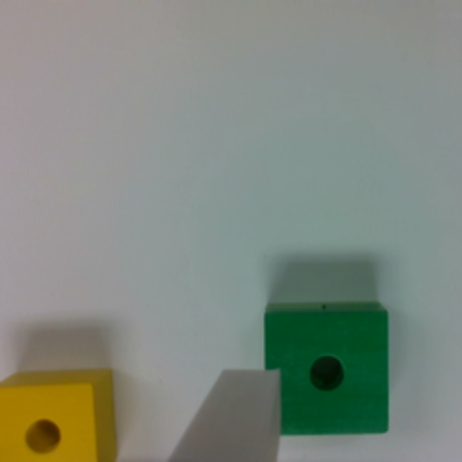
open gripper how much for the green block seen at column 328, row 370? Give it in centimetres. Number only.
5.5
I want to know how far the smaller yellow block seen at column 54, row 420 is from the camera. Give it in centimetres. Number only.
27.2
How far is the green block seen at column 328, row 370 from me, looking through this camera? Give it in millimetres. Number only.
283
